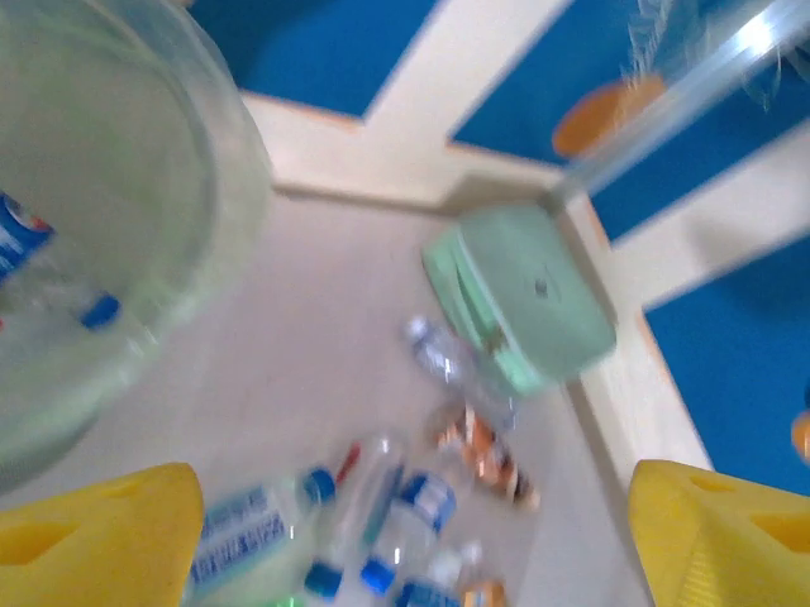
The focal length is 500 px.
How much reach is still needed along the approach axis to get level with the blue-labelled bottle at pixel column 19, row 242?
about 0.247 metres
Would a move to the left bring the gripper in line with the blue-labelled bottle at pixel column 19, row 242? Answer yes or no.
yes
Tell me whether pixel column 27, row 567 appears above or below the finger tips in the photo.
below
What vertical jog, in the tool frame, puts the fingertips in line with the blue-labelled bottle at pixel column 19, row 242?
down: 0.035 metres
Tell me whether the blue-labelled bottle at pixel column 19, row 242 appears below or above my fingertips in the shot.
above
